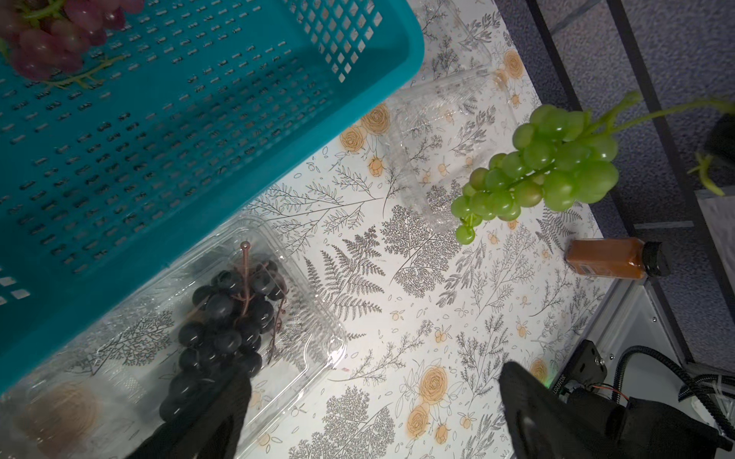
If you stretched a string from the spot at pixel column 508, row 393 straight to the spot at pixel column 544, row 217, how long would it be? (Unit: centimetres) Somewhere around 39.2 centimetres.
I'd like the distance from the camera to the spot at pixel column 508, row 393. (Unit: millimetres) That's 89 millimetres.
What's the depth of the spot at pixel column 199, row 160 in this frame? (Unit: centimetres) Maybe 22.8 centimetres.
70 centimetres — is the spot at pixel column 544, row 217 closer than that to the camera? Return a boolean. True
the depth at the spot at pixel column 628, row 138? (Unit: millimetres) Estimated at 413 millimetres.
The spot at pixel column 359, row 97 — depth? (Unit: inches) The depth is 7.0 inches.
